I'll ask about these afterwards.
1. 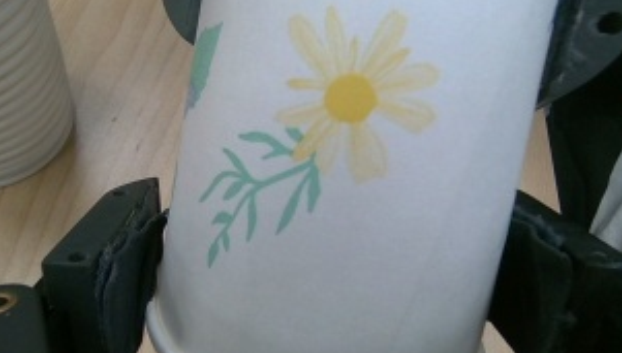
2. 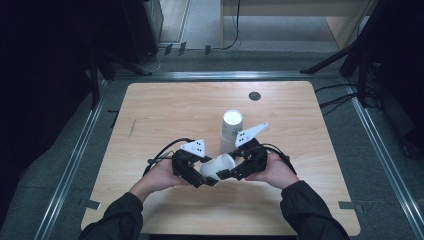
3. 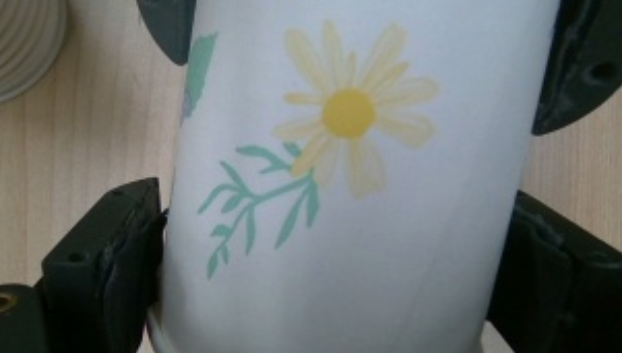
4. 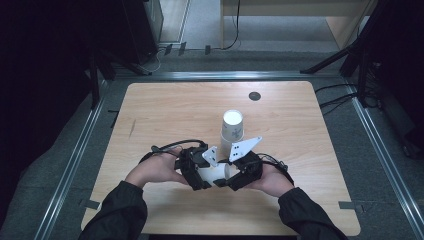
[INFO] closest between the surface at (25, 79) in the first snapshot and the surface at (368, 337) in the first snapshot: The surface at (368, 337) in the first snapshot.
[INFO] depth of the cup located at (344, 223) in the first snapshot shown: 5.7 centimeters.
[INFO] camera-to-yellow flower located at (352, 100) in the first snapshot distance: 5.6 centimeters.
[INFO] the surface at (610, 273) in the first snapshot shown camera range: 6.6 centimeters.
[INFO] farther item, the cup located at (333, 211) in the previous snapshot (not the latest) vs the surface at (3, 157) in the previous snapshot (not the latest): The surface at (3, 157) in the previous snapshot (not the latest).
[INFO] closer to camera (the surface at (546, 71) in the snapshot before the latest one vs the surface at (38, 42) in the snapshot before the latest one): The surface at (546, 71) in the snapshot before the latest one.
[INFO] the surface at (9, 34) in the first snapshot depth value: 12.1 centimeters.
